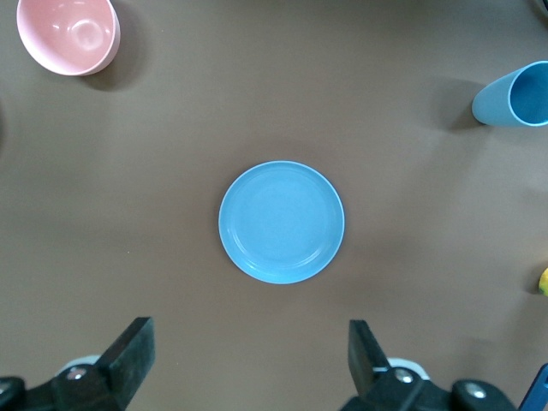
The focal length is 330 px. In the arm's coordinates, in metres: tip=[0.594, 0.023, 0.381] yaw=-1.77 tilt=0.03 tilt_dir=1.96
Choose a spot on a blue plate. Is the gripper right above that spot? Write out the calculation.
Blue plate: at (282, 213)
Spot straight below the gripper: (273, 212)
Offset right in the image ≈ 0.015 m
Offset up in the image ≈ -0.002 m
Image right, in the arm's axes = (cos(yaw), sin(yaw)) = (cos(-1.77), sin(-1.77)) = (-0.198, -0.980)
Image up, in the arm's axes = (-sin(yaw), cos(yaw)) = (0.980, -0.198)
Move = offset right × image right + offset up × image up = 0.015 × (-0.198, -0.980) + (-0.002) × (0.980, -0.198) = (-0.005, -0.014) m
Target = tip + move = (0.594, 0.023) + (-0.005, -0.014) = (0.589, 0.009) m
Length of the move = √((-0.005)² + (-0.014)²) = 0.015 m
Lined up (within 0.02 m)? 0.015 < 0.02, so yes
